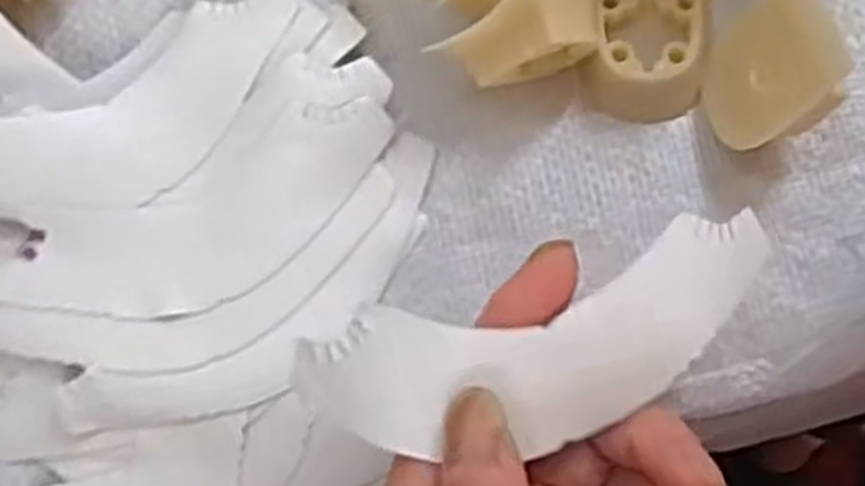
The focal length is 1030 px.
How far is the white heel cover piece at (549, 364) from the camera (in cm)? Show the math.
Endpoints: (306, 390), (769, 250)
Physical size ≈ 10.8 cm
Size in the image = √((769 - 306)² + (390 - 250)²) = 484 px
Distance from the camera = focal length · physical size / size in the image = 1030 · 10.8 / 484 = 23.0 cm
